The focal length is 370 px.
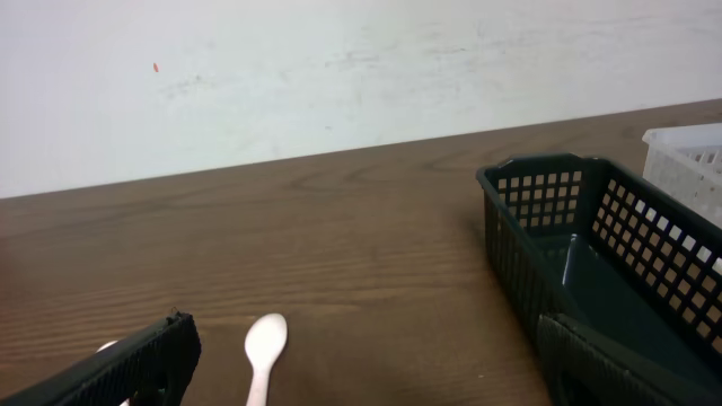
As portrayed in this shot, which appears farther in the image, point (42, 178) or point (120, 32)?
point (42, 178)

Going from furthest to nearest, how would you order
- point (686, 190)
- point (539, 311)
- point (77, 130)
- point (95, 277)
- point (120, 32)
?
1. point (77, 130)
2. point (120, 32)
3. point (95, 277)
4. point (686, 190)
5. point (539, 311)

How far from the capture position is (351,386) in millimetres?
261

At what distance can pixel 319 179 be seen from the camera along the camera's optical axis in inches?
21.17

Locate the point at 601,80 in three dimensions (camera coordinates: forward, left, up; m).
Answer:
(0.622, -0.408, 0.211)

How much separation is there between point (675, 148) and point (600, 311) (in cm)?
20.3

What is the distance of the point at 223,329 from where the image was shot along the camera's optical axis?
314mm

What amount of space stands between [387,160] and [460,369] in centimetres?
36.0

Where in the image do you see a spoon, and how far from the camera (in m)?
(265, 345), 0.288 m

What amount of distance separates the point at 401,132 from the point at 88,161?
0.501 meters

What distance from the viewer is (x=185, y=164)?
0.594m

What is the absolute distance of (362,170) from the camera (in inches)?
21.68

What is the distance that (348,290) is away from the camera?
1.123 ft

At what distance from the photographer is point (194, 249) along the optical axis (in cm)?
41.7

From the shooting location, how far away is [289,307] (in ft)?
1.084

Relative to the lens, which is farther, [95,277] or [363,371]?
[95,277]

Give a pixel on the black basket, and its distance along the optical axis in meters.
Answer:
[597,265], 0.335 meters

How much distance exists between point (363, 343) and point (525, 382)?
11.9 cm

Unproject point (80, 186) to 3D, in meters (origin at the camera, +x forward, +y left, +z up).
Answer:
(0.589, 0.459, 0.028)
